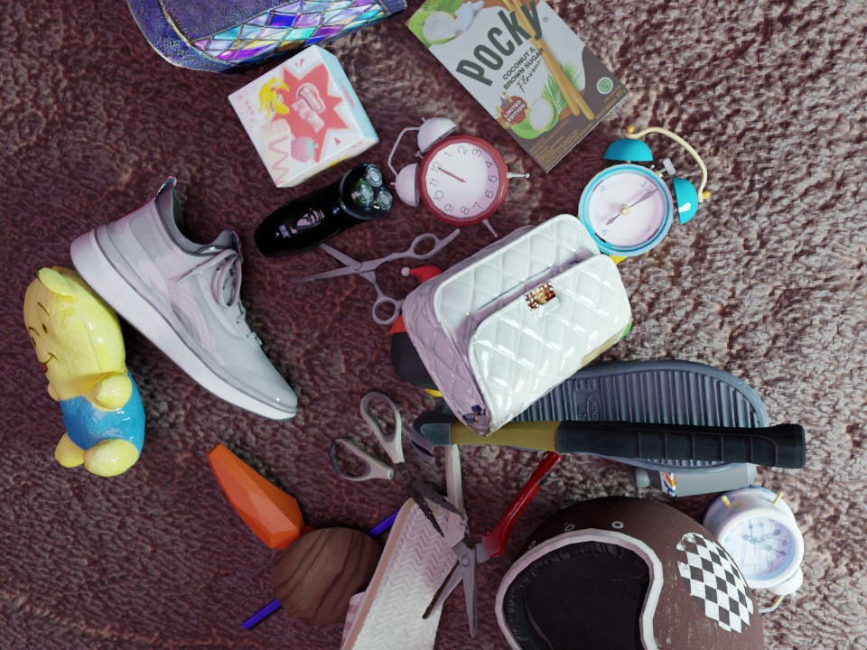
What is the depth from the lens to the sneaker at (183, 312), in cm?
80.4
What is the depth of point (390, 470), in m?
0.803
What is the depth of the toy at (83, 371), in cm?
81.5
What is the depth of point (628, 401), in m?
0.738
